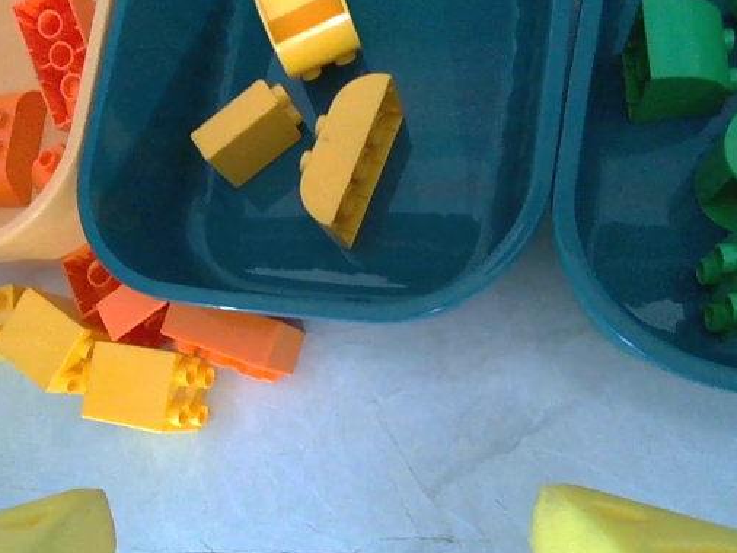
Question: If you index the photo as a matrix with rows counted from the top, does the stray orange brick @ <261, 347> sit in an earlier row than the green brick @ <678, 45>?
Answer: No.

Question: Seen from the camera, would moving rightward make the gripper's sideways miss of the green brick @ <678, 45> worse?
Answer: No.

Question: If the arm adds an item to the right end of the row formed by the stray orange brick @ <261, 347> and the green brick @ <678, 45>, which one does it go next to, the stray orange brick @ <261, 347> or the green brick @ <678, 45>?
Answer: The green brick.

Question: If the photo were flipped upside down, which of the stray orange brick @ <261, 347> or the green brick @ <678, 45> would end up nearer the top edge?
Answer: The stray orange brick.

